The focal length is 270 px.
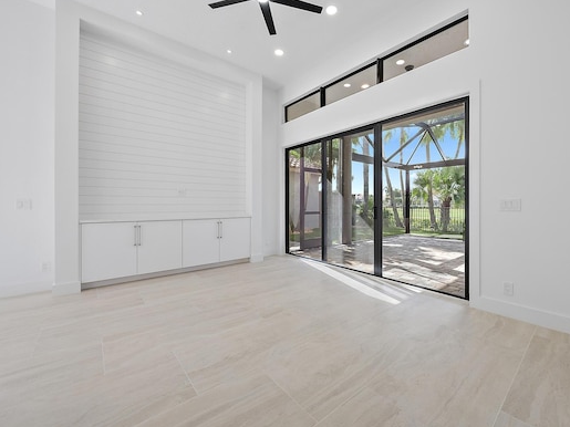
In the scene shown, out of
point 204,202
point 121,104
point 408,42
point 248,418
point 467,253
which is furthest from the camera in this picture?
point 204,202

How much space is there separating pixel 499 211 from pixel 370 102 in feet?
7.51

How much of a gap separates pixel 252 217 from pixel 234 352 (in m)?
3.34

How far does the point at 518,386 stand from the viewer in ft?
5.12

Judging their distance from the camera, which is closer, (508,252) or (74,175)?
(508,252)

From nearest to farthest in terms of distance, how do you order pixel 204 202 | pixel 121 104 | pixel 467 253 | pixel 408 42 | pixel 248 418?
1. pixel 248 418
2. pixel 467 253
3. pixel 408 42
4. pixel 121 104
5. pixel 204 202

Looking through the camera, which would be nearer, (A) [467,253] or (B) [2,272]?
(A) [467,253]

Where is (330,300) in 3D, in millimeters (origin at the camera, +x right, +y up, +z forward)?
(540, -993, 3123)

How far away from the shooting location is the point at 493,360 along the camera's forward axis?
1827 mm

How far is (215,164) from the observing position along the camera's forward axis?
5.17m

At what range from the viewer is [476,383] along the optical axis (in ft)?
5.26

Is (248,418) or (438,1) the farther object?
(438,1)

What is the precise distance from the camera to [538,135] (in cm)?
228

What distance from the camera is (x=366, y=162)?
4.20m

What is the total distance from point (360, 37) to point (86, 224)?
461cm

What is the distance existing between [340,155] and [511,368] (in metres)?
3.75

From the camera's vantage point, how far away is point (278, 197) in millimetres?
6050

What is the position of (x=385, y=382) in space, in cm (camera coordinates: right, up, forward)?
(63, -105, 167)

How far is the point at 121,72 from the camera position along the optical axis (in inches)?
169

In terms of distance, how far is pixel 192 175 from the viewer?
4.91 meters

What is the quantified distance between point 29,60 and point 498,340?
5.87 meters

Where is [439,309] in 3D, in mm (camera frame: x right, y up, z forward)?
(1624, -994, 2729)

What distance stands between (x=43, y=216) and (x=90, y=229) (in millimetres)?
544
